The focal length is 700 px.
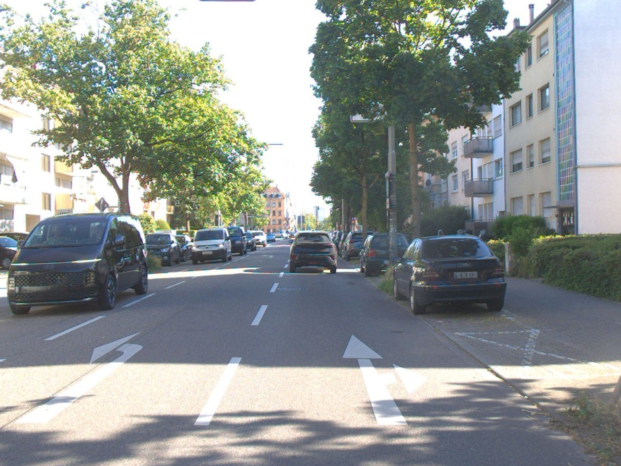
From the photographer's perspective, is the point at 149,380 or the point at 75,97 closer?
the point at 149,380

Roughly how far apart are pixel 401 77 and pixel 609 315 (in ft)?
22.2

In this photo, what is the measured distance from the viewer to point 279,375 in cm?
747

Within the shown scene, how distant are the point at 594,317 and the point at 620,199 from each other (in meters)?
24.2

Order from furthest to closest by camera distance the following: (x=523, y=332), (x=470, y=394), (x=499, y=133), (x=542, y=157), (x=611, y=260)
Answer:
1. (x=499, y=133)
2. (x=542, y=157)
3. (x=611, y=260)
4. (x=523, y=332)
5. (x=470, y=394)

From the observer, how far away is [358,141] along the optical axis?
33.4 m

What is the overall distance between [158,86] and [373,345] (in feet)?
82.1

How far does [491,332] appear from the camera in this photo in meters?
10.5

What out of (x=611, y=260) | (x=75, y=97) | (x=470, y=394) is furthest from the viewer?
(x=75, y=97)

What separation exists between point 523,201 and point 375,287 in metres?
25.1

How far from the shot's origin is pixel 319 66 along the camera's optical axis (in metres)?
16.7

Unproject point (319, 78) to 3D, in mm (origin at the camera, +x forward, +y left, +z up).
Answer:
(16385, -218, 3463)

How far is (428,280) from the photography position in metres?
12.5

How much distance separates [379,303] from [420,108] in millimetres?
4268

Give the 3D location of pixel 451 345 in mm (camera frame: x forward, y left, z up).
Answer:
(9517, -1923, -1467)

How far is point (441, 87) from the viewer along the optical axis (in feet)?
48.6

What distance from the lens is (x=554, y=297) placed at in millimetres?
14672

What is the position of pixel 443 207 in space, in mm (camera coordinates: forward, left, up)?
(56616, -10830, 1988)

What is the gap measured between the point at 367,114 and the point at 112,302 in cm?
856

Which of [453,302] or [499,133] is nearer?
[453,302]

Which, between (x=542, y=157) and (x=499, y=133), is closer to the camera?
(x=542, y=157)

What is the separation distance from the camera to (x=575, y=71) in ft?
109

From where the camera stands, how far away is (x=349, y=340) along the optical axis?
9.87 meters
